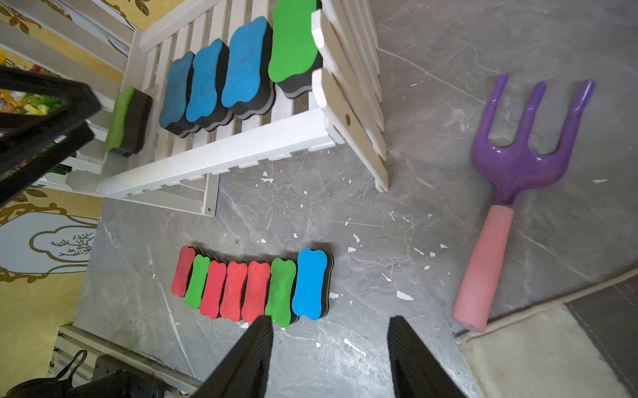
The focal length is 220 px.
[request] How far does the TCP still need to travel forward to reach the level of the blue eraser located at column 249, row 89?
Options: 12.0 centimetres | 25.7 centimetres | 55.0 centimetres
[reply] 12.0 centimetres
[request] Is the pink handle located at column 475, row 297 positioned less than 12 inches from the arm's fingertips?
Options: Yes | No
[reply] Yes
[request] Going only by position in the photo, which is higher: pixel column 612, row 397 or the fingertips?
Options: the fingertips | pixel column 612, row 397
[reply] the fingertips
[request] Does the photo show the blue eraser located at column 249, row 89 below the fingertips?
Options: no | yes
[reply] no
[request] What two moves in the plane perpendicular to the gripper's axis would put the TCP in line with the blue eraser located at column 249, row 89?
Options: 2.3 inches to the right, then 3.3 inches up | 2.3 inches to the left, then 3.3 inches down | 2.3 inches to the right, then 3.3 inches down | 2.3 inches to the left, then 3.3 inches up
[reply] 2.3 inches to the left, then 3.3 inches up
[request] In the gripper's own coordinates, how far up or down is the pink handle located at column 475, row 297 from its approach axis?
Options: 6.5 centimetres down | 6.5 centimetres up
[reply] 6.5 centimetres down
